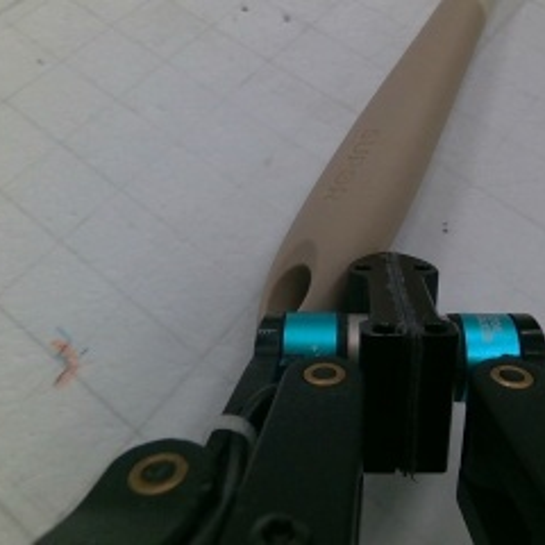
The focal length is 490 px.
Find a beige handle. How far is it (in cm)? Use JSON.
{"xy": [355, 207], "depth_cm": 10.0}
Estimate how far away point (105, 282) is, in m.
0.118
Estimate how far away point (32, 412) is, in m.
0.106
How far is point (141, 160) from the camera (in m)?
0.133
